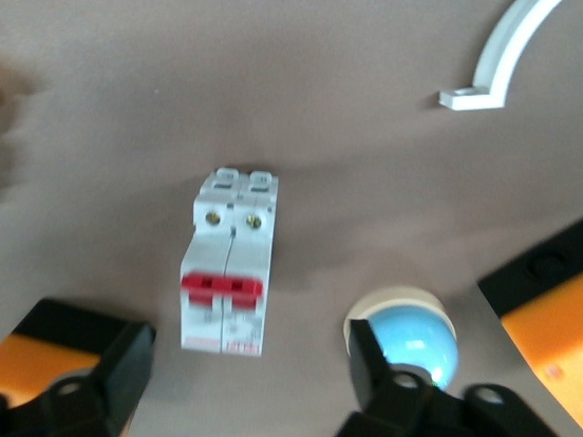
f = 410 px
The breaker at pixel (x=225, y=268) — how long is it (inches)? Answer: Roughly 3.4 inches
Does the breaker at pixel (x=225, y=268) measure less than 3.1 inches from side to side? Answer: Yes
The breaker at pixel (x=225, y=268) — depth (inches)? Answer: Roughly 6.4 inches
